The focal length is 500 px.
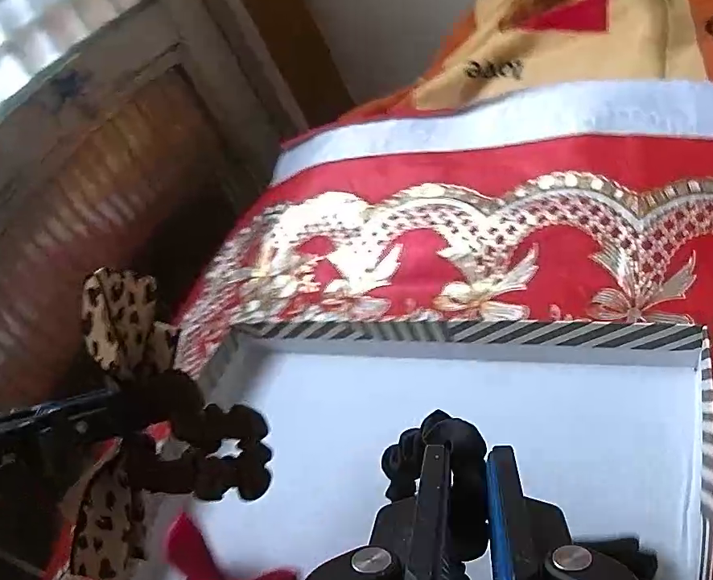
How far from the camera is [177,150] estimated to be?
24.62 inches

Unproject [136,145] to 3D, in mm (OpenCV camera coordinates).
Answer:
(-286, -185, 574)

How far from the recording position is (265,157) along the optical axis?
2.451ft

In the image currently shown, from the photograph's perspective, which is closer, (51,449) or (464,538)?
(464,538)

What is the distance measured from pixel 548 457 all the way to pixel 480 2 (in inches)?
20.04

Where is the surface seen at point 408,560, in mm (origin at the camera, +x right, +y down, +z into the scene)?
(7, 44, 72)

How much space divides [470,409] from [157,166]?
1.711ft

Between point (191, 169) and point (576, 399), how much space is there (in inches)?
22.84

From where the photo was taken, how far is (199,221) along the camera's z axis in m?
0.668

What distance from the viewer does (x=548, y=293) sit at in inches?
11.99

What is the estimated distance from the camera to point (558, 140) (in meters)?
0.335

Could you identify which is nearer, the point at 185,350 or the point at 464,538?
the point at 464,538

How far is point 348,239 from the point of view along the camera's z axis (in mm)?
416

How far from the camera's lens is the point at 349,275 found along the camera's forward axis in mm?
403

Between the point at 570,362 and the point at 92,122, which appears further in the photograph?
the point at 92,122

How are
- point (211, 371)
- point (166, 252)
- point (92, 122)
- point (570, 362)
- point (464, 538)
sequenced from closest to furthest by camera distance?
point (464, 538) → point (570, 362) → point (211, 371) → point (92, 122) → point (166, 252)

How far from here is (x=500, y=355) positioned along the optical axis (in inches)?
11.02

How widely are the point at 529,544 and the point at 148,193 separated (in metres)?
0.629

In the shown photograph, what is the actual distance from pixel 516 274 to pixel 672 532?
195 mm

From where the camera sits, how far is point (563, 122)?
0.336 m

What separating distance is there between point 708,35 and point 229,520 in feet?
1.733

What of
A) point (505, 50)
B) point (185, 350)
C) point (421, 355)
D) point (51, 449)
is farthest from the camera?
point (185, 350)

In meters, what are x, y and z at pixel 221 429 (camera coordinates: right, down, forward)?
(-0.062, 0.060, 0.210)
